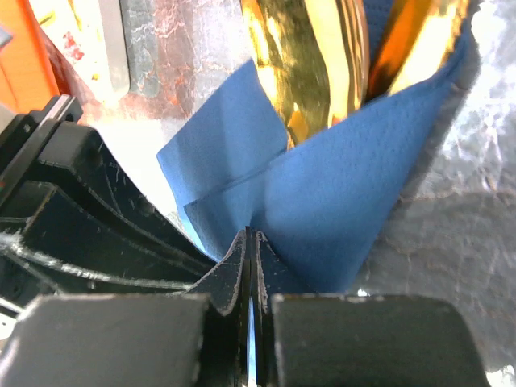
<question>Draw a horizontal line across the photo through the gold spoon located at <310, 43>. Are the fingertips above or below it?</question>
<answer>below</answer>
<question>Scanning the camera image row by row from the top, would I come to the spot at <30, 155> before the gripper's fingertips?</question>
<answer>yes</answer>
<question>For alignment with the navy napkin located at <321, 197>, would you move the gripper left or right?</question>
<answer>right</answer>
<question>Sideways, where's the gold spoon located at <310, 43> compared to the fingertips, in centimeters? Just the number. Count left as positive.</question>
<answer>-1.6</answer>
